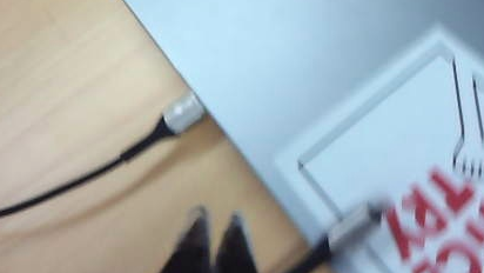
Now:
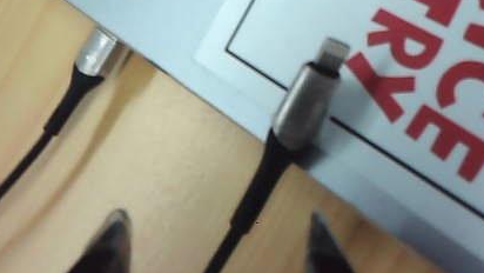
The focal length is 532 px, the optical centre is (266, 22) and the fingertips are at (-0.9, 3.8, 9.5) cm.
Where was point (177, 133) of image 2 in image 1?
[221, 198]
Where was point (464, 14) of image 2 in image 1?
[467, 213]
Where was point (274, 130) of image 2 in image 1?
[328, 241]
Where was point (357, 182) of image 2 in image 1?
out of view
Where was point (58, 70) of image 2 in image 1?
[131, 105]
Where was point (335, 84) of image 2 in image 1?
[375, 225]
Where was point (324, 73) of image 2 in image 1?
[376, 218]
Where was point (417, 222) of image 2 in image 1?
out of view
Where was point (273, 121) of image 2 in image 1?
[327, 234]
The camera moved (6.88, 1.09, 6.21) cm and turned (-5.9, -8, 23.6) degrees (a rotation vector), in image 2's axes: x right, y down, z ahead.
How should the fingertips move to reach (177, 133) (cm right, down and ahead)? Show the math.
In image 1: (221, 198)
Lens distortion: small
Corrected for the turn = (221, 198) rotated by (5.9, 8, -23.6) degrees = (355, 130)
Disparity in x = 355 − 177 = 178 px
Pixels from centre = 355 − 266 = 89 px
Depth = (focal length × move right − pixels from centre × move ahead) / disparity = (532 × 6.88 − 89 × 6.21) / 178 = (3660.16 − 552.69) / 178 = 3107.47 / 178 = 17.5 cm
Right of the camera = (x − centre x) × depth / focal length = (177 − 266) × 17.5 / 532 = -2.9 cm
Down from the camera = (y − centre y) × depth / focal length = (133 − 22) × 17.5 / 532 = 3.7 cm
Offset = (right, down, depth) − fingertips = (-2.9, 3.7, 17.5) − (-0.9, 3.8, 9.5) = (-2.0, -0.1, 8.0) cm
If I closed now, would that point be between the fingertips? no
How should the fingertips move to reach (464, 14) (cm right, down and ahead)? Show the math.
In image 1: (467, 213)
Lens distortion: small
Corrected for the turn = (467, 213) rotated by (5.9, 8, -23.6) degrees = (603, 51)
Disparity in x = 603 − 464 = 139 px
Pixels from centre = 603 − 266 = 337 px
Depth = (focal length × move right − pixels from centre × move ahead) / disparity = (532 × 6.88 − 337 × 6.21) / 139 = (3660.16 − 2092.77) / 139 = 1567.39 / 139 = 11.3 cm
Right of the camera = (x − centre x) × depth / focal length = (464 − 266) × 11.3 / 532 = 4.2 cm
Down from the camera = (y − centre y) × depth / focal length = (14 − 22) × 11.3 / 532 = -0.2 cm
Offset = (right, down, depth) − fingertips = (4.2, -0.2, 11.3) − (-0.9, 3.8, 9.5) = (5.1, -4.0, 1.8) cm
If I closed now, would that point be between the fingertips? no
